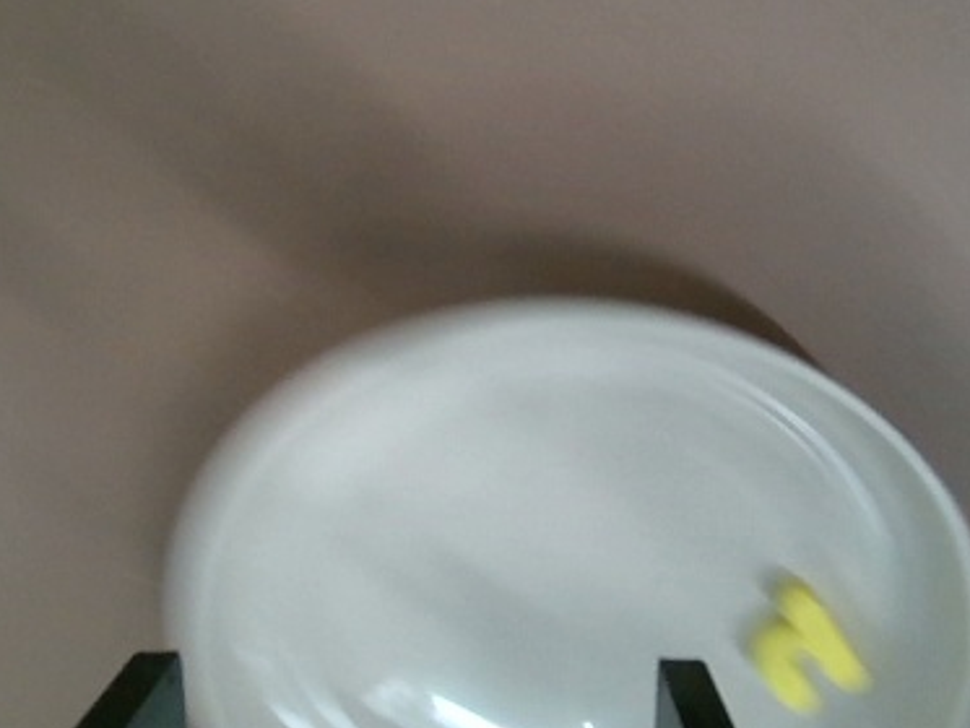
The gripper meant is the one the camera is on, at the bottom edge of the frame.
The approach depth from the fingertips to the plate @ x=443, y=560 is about 0.097 m.
